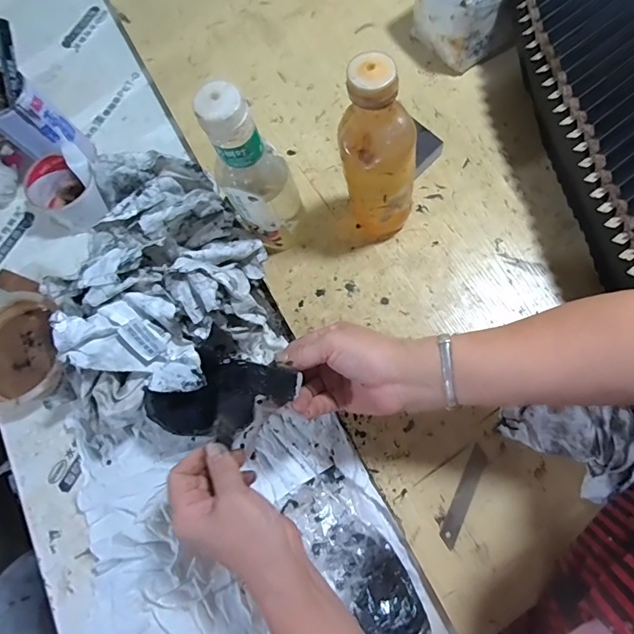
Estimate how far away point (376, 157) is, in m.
0.388
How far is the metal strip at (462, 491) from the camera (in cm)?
43.5
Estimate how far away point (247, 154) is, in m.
0.393
